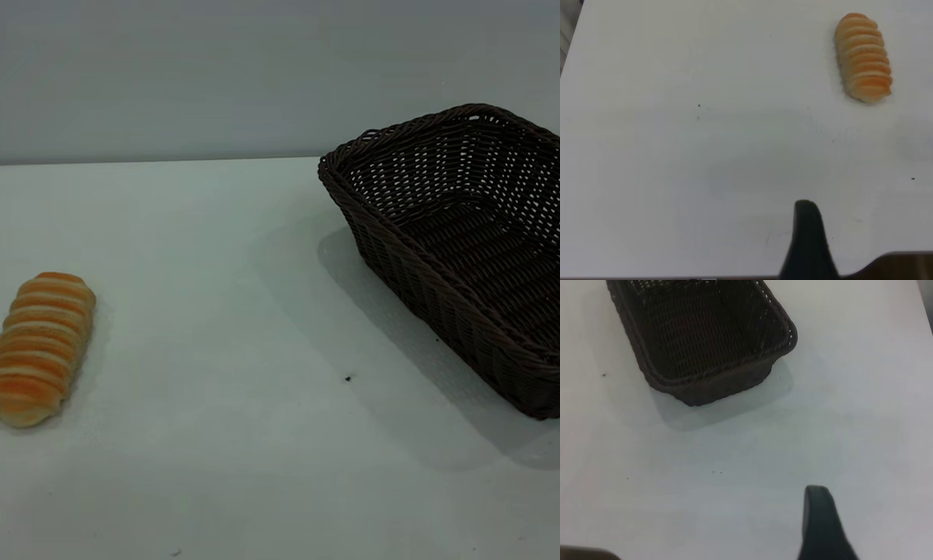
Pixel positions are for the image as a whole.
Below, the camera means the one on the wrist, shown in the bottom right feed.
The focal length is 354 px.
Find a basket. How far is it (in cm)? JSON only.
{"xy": [706, 339], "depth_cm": 55.7}
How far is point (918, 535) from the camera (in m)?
0.422
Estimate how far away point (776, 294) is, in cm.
62.5
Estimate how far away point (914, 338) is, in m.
0.581
